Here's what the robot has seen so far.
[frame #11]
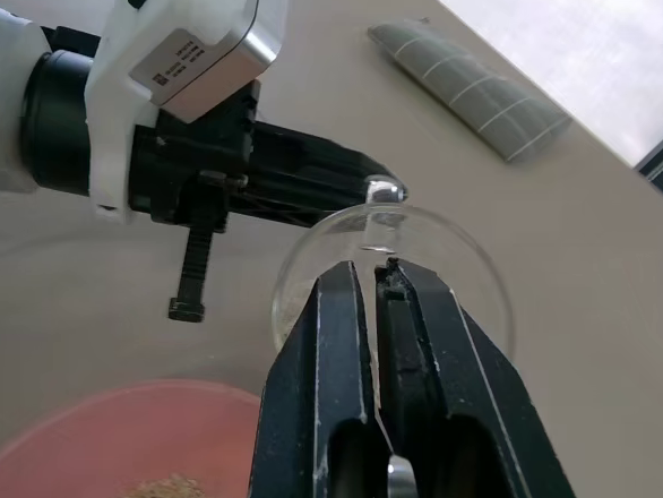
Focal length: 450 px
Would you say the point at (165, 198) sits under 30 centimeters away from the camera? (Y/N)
Y
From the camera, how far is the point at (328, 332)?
Its depth is about 6.9 centimeters.
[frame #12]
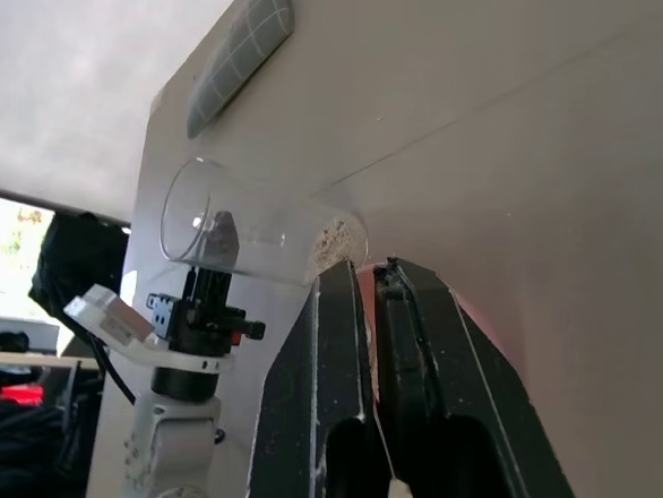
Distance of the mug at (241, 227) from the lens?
That's 27.3 centimeters.
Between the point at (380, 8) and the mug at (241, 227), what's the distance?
Around 22.6 centimeters, point to point.
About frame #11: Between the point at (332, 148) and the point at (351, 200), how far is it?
It comes to 2.2 centimeters.
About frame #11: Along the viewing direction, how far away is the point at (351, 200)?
Roughly 18.0 centimeters from the viewpoint.
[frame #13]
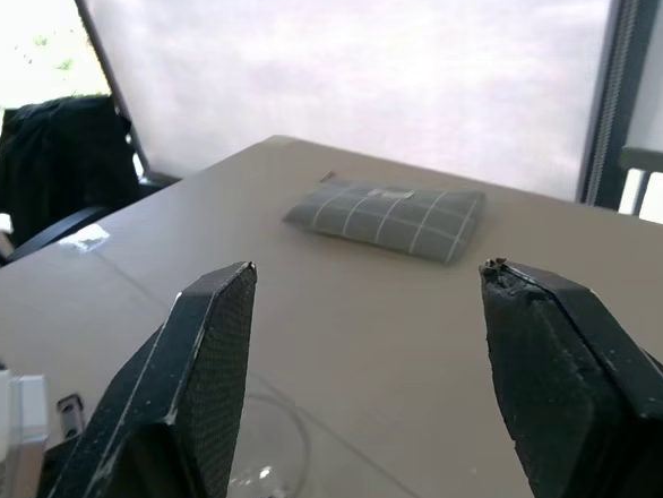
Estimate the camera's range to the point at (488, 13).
Estimated at 66.2 centimeters.
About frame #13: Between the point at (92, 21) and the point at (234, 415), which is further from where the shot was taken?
The point at (92, 21) lies farther out.
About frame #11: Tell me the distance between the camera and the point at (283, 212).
It's roughly 18.7 centimeters from the lens.
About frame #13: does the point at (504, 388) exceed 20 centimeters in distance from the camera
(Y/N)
N
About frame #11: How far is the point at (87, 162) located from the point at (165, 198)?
Around 3.0 centimeters, point to point.
